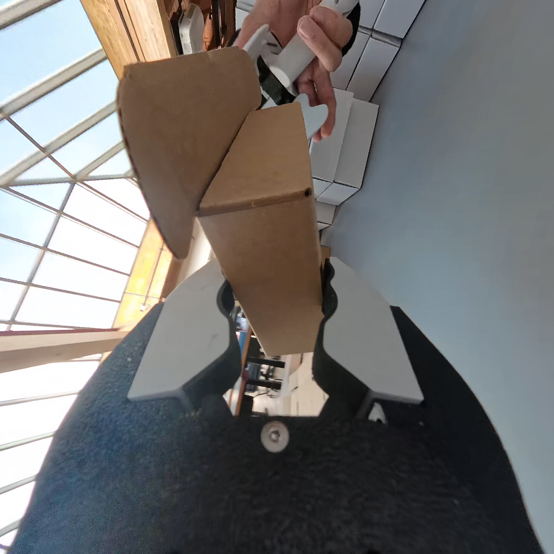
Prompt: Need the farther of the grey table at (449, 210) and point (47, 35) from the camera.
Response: Point (47, 35), I'd say.

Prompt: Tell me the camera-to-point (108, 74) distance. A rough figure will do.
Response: About 175 inches from the camera.

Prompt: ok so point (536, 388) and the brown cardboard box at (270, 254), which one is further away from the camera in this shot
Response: Probably point (536, 388).

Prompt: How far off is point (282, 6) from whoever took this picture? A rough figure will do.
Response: Close to 9 inches.

